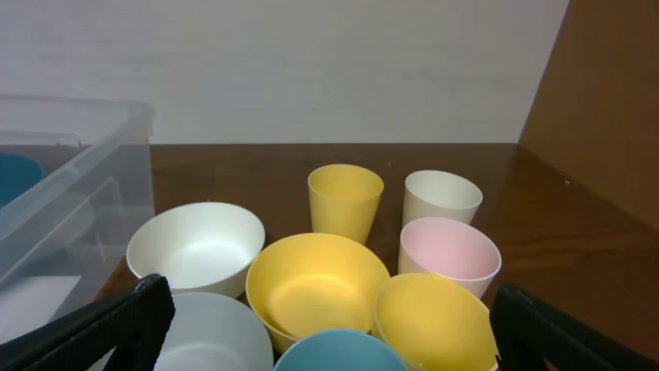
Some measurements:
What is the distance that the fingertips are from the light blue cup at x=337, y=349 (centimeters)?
11.6 centimeters
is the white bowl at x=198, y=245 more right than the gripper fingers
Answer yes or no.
no
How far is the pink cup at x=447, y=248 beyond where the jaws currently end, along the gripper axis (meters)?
0.184 meters
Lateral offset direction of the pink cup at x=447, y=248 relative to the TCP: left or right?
right
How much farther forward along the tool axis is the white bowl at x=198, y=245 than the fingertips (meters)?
0.224 meters
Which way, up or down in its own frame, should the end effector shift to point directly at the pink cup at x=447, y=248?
down
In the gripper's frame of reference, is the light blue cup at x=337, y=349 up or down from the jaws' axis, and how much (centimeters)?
9.7 centimeters down
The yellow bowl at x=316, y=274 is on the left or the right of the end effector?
left
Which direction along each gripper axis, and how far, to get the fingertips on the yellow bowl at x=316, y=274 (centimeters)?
1.1 centimeters left, 15.0 centimeters down and 19.5 centimeters forward
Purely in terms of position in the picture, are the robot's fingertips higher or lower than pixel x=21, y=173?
lower
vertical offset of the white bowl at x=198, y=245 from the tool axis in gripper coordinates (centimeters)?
13.6 centimeters down
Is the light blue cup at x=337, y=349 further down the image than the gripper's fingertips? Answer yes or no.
yes
